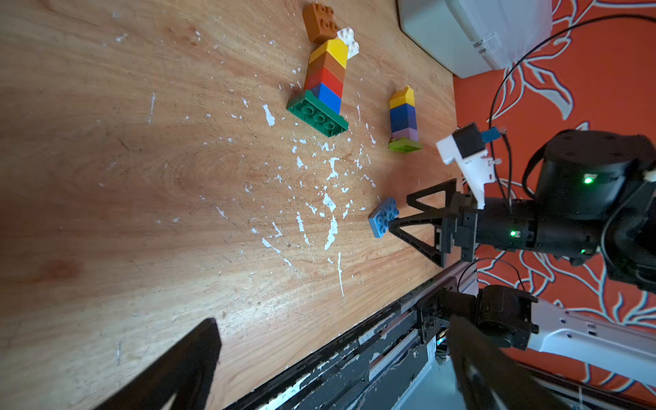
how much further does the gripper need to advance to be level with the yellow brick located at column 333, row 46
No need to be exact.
Counting only the direction the gripper points, the yellow brick located at column 333, row 46 is ahead of the jaw tips by 24 cm.
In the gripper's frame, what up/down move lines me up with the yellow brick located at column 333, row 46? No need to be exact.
The up/down offset of the yellow brick located at column 333, row 46 from the tool axis, in the tool frame, is 11 cm up.
